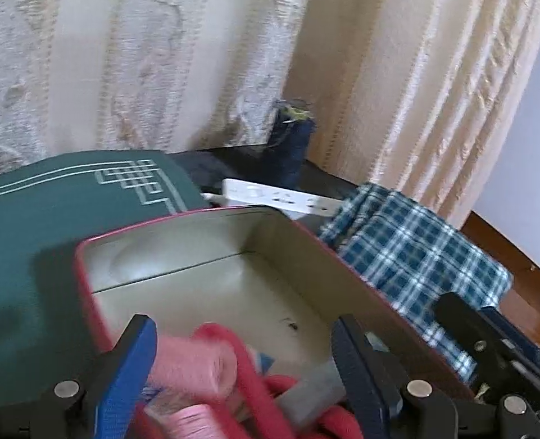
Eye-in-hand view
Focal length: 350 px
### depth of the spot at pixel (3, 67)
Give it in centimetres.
The spot at pixel (3, 67) sits about 21.2 cm away.

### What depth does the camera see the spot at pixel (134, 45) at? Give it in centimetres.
32.4 cm.

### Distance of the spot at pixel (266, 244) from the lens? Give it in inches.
Depth: 12.5 in.

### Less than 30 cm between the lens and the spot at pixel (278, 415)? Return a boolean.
true

